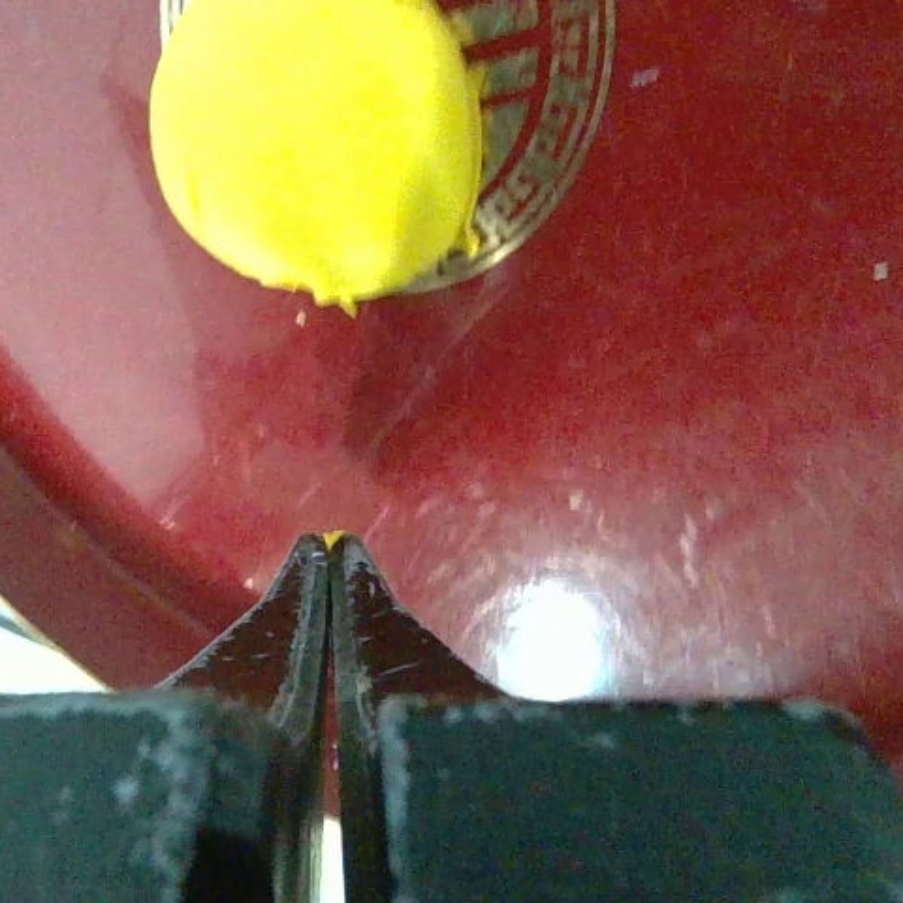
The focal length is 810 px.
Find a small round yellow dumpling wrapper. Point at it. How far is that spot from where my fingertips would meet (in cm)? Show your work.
Where the fingertips would meet: at (331, 548), depth: about 14.9 cm
Small round yellow dumpling wrapper: at (313, 93), depth: about 11.1 cm
Ahead = object depth - fingertip depth = 11.1 - 14.9 = -3.8 cm
Right of the fingertips: about -0.2 cm
Down from the fingertips: about -6.7 cm
Distance = sqrt(ahead^2 + right^2 + down^2) = sqrt((-3.8)^2 + (-0.2)^2 + (-6.7)^2) = 7.7 cm
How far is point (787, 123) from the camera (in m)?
0.097
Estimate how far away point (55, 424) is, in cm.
19.5
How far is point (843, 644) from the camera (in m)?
0.127
